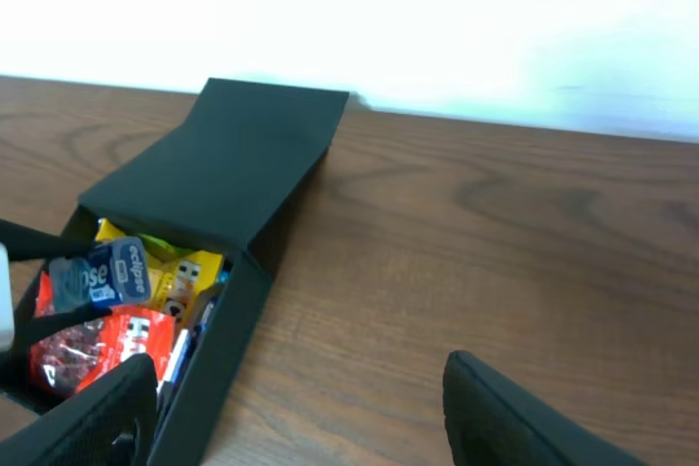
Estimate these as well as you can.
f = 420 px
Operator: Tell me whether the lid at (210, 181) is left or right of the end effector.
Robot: Left.
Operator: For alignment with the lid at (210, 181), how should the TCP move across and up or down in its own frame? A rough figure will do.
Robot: 9cm to the left, 6cm down.
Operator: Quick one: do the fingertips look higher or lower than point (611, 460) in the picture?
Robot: Higher.
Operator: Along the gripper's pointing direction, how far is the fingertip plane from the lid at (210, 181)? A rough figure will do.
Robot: Around 34cm.
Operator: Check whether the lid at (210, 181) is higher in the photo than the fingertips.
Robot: Yes.
